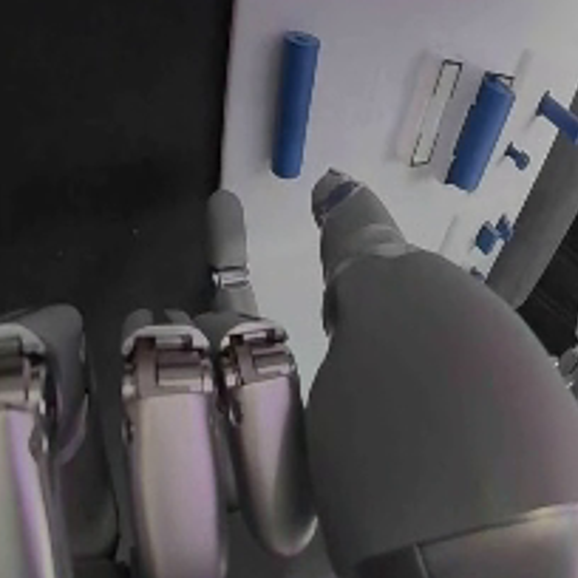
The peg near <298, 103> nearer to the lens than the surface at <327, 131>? yes
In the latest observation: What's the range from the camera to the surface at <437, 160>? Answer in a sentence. The surface at <437, 160> sits 222 millimeters from the camera.
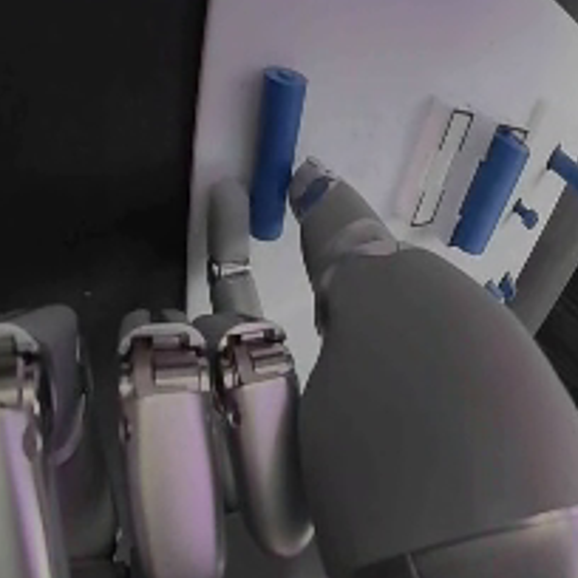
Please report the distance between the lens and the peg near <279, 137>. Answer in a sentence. The depth of the peg near <279, 137> is 117 millimeters.
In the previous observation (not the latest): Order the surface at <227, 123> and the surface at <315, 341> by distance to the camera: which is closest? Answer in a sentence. In the comparison between the surface at <227, 123> and the surface at <315, 341>, the closer to the camera is the surface at <227, 123>.
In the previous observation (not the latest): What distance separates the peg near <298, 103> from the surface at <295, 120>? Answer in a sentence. The distance from the peg near <298, 103> to the surface at <295, 120> is 6 millimeters.
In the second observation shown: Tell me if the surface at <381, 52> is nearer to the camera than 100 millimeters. no
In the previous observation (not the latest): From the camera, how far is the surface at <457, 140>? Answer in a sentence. Along the camera's viewing axis, the surface at <457, 140> is 219 millimeters out.
